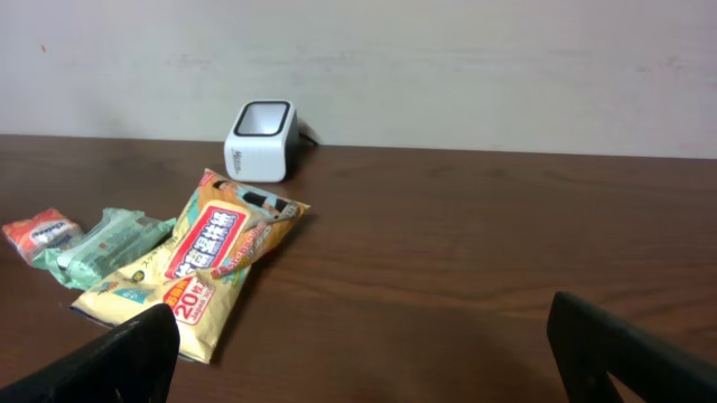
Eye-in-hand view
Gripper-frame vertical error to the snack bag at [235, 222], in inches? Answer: Down 3.5 inches
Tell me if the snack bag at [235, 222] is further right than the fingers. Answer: Nope
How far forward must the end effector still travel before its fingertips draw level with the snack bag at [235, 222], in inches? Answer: ~9.1 inches
